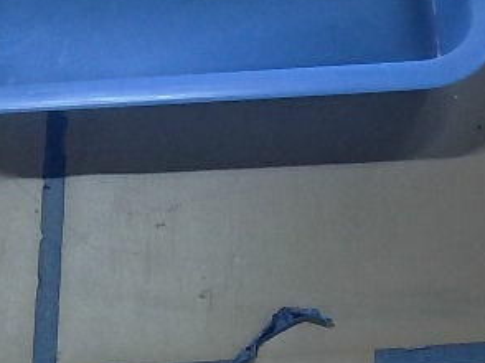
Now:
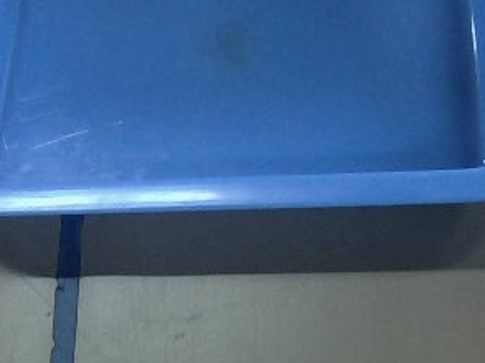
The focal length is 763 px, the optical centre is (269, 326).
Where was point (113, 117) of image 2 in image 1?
[93, 34]
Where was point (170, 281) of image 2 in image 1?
[151, 177]
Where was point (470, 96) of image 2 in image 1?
[426, 7]
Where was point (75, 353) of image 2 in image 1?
[62, 243]
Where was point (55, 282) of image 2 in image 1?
[42, 182]
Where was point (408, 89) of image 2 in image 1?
[368, 3]
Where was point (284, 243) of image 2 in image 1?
[256, 140]
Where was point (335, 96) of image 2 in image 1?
[301, 10]
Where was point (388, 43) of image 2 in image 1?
out of view
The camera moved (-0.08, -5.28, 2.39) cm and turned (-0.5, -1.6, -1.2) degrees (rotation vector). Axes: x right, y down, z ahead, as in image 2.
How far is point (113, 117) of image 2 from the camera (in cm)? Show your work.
Same point in image 1: (93, 34)
Lens distortion: small
Without the rotation = (93, 34) rotated by (0.5, 1.6, 1.2) degrees = (121, 25)
Disparity in y = 25 − 117 = -92 px
Pixels from centre = 25 − 326 = -301 px
Depth = (focal length × move down − pixels from centre × move ahead) ÷ disparity = (763 × (-5.28) − (-301) × 2.39) ÷ (-92) = (-4028.64 − (-719.39)) ÷ (-92) = -3309.25 ÷ (-92) = 36.0 cm
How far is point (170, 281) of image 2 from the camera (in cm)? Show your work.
Same point in image 1: (151, 177)
Lens distortion: small
Without the rotation = (151, 177) rotated by (0.5, 1.6, 1.2) degrees = (176, 168)
Disparity in y = 168 − 281 = -113 px
Pixels from centre = 168 − 326 = -158 px
Depth = (focal length × move down − pixels from centre × move ahead) ÷ disparity = (763 × (-5.28) − (-158) × 2.39) ÷ (-113) = (-4028.64 − (-377.62)) ÷ (-113) = -3651.02 ÷ (-113) = 32.3 cm
